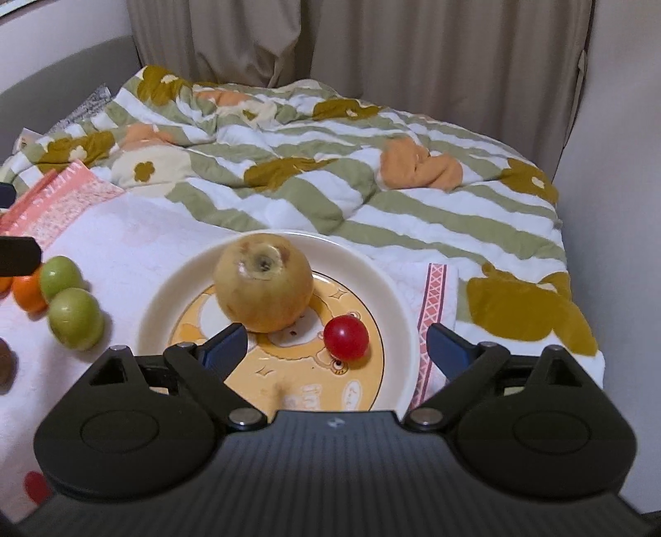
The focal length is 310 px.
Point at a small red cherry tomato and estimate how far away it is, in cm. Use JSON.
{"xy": [345, 334], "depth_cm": 20.3}
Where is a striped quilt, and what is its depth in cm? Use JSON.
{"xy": [310, 159], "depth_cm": 76.8}
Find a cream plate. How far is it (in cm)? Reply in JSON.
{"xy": [288, 368], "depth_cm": 20.7}
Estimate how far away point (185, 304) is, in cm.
23.0
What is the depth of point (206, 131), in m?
0.861
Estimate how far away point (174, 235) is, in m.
0.306
